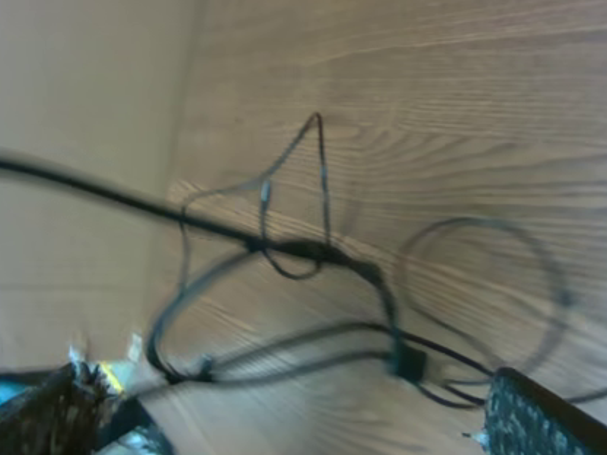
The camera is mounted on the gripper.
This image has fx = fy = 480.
- Say whether the point at (521, 241) is located less than 7 inches from the camera that shot this. Reply YES or NO.
- NO.
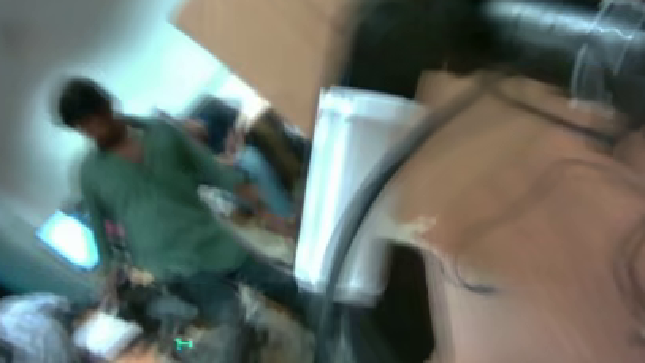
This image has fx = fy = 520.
- Say whether the point at (628, 346) is located less than 50 inches from the camera that shot this. Reply YES or NO.
- YES.
